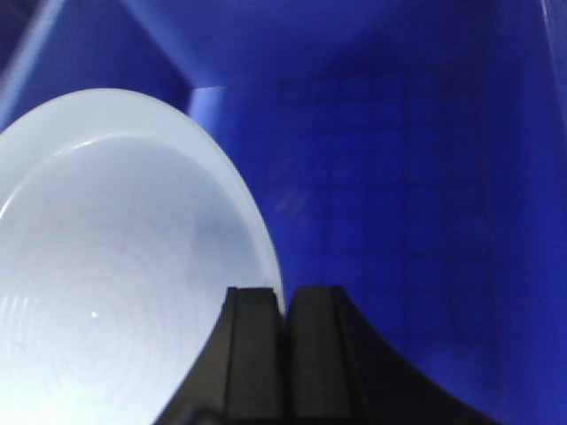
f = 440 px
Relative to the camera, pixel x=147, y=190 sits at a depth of 15.2 cm.
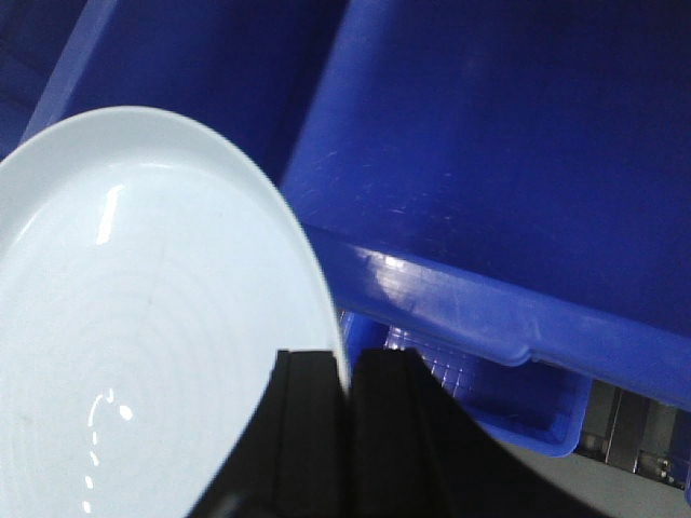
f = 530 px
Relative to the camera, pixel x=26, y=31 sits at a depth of 33.6 cm.
